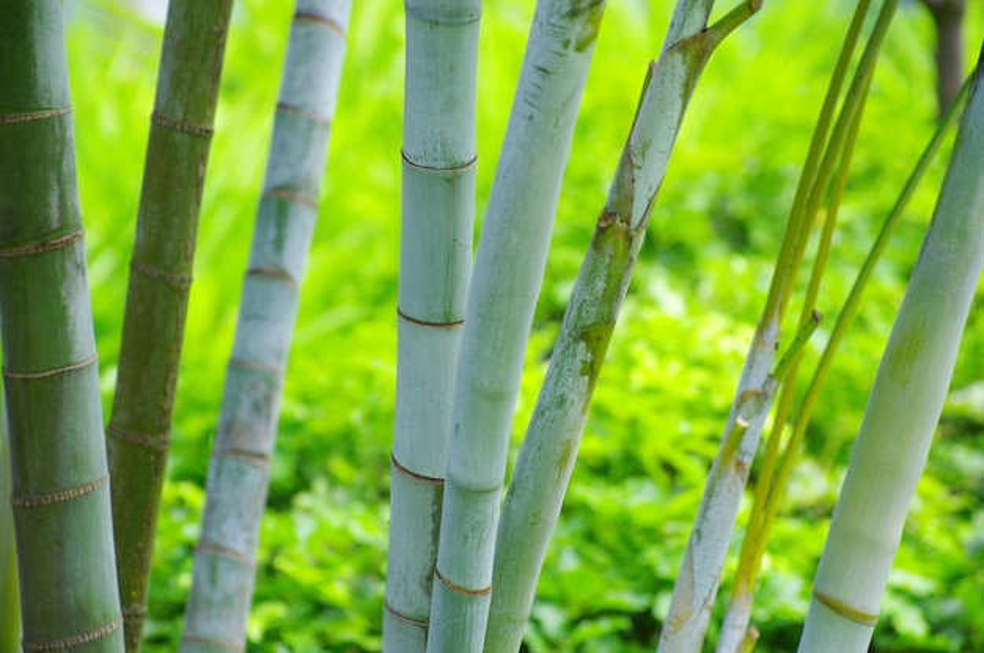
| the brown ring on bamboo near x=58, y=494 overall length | 6 cm |
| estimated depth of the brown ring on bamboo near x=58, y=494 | 109 cm |
